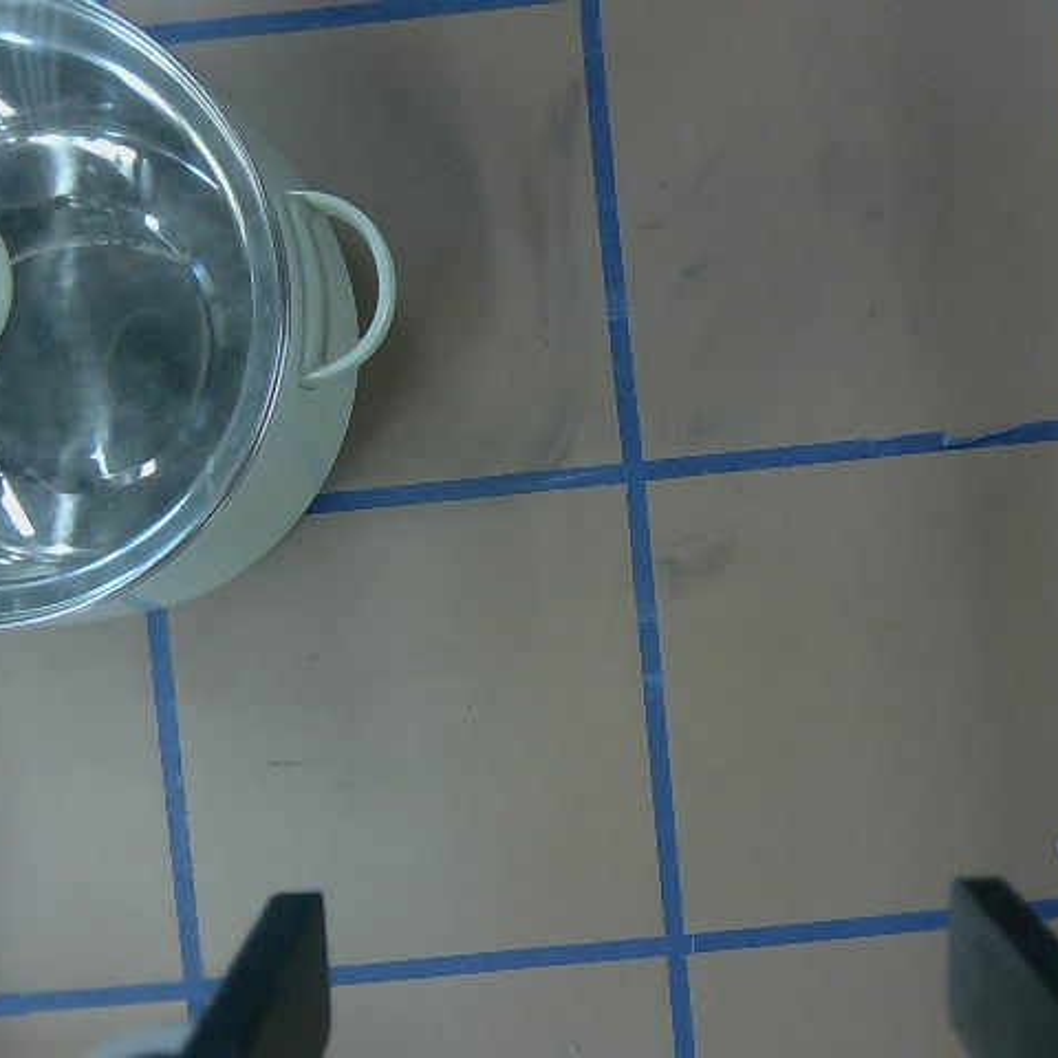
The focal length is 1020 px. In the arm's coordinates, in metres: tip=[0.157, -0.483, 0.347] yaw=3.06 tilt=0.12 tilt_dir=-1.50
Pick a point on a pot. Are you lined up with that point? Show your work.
Pot: at (104, 351)
Where the gripper would land: (594, 660)
Offset right in the image ≈ -0.204 m
Offset up in the image ≈ 0.142 m
Image right, in the arm's axes = (cos(yaw), sin(yaw)) = (cos(3.06), sin(3.06)) = (-0.997, 0.082)
Image up, in the arm's axes = (-sin(yaw), cos(yaw)) = (-0.082, -0.997)
Move = offset right × image right + offset up × image up = -0.204 × (-0.997, 0.082) + 0.142 × (-0.082, -0.997) = (0.192, -0.158) m
Goal = tip + move = (0.157, -0.483) + (0.192, -0.158) = (0.349, -0.641) m
Distance to move = √(0.192² + (-0.158)²) = 0.249 m
Lined up (within 0.02 m)? 0.249 ≥ 0.02, so no
